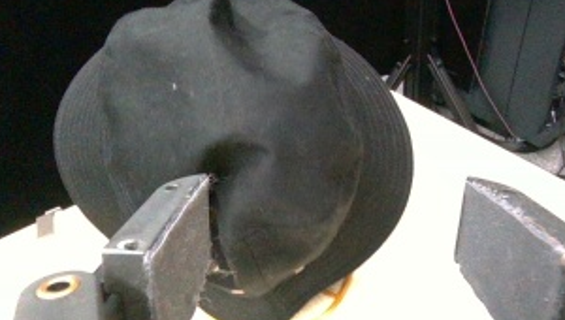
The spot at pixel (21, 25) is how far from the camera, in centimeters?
About 92.6cm.
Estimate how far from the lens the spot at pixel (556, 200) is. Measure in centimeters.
Its depth is about 41.0cm.
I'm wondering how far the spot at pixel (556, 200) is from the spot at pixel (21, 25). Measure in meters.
Approximately 1.059m.
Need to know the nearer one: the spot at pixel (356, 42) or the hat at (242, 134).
The closer one is the hat at (242, 134).
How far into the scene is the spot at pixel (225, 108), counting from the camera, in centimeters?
Maybe 18.5cm.
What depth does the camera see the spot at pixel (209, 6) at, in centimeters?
The spot at pixel (209, 6) sits about 20.6cm away.
